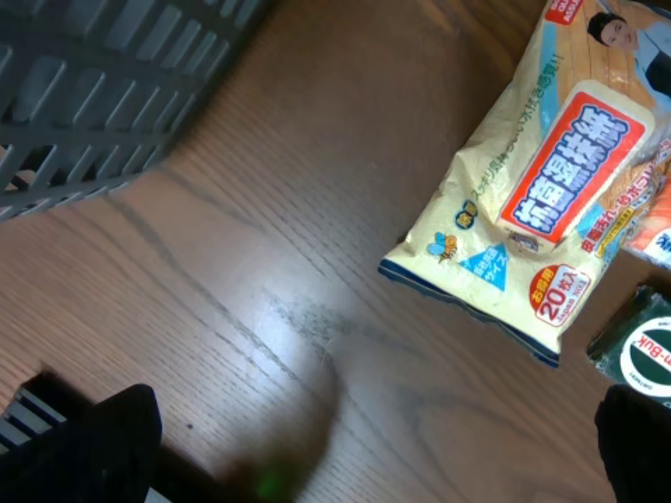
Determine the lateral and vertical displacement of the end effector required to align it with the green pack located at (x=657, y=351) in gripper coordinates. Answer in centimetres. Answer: right: 18.3 / down: 11.1
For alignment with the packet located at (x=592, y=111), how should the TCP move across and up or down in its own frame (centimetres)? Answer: right: 12.0 / up: 3.3
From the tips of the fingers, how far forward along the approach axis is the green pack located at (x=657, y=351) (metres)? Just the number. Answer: 0.161
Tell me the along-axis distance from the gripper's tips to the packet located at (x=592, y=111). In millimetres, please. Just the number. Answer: 186
